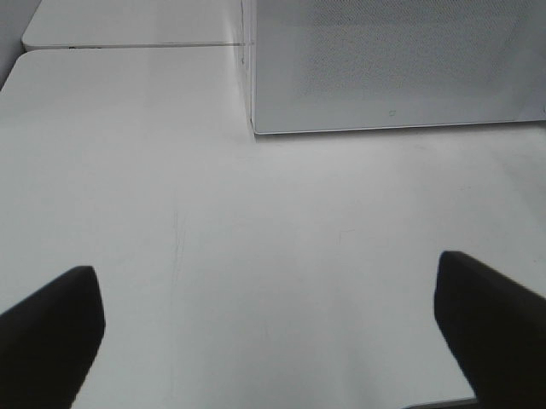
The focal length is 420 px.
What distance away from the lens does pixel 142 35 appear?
2.338ft

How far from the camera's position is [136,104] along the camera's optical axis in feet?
1.917

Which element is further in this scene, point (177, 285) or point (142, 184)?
point (142, 184)

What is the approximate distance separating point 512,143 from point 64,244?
0.541 metres

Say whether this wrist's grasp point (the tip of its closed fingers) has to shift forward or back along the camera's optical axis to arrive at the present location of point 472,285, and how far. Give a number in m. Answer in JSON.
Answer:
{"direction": "back", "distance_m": 0.018}

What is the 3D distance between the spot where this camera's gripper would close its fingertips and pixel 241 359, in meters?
0.258

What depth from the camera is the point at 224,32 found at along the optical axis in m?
0.724

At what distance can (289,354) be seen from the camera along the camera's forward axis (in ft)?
1.166

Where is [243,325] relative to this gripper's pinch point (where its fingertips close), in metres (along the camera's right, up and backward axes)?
(-0.024, -0.091, -0.250)

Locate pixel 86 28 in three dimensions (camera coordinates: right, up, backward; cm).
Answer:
(-31.5, 26.9, -72.4)

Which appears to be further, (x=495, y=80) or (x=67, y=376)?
(x=495, y=80)

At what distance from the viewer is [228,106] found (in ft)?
1.924

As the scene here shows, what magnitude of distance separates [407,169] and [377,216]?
8.8 centimetres

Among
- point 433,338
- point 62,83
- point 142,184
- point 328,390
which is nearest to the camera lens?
point 328,390

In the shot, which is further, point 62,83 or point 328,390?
point 62,83

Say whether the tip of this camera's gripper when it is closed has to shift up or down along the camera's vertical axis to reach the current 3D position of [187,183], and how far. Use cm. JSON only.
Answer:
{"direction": "up", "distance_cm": 3.4}

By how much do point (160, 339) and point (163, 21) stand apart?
578mm

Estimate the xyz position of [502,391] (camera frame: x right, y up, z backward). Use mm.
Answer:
(51, -45, -93)

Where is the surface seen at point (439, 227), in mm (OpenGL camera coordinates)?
(179, -45, -450)

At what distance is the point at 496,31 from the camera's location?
462mm

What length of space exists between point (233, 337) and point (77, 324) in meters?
0.275

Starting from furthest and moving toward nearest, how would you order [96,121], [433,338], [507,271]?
[96,121], [507,271], [433,338]

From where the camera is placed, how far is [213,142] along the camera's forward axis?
53.4 cm

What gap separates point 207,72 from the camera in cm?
64.1

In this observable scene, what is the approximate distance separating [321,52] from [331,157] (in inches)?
5.09

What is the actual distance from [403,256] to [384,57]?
218 mm

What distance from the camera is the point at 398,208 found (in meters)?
0.466
